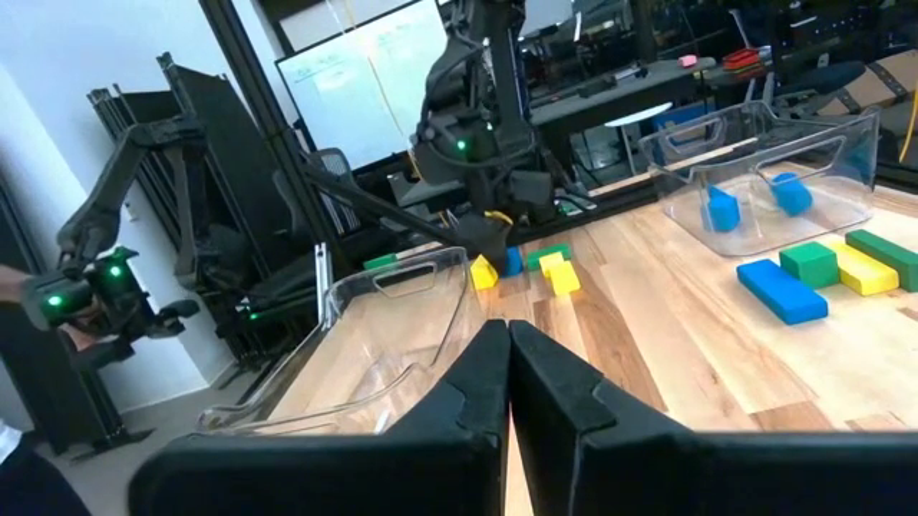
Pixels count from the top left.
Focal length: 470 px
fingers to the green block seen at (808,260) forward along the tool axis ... 265 mm
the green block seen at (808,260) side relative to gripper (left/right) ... Right
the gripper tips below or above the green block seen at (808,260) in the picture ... Below
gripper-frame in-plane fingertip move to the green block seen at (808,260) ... Right 271 mm and down 81 mm
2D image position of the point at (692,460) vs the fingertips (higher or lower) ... Lower
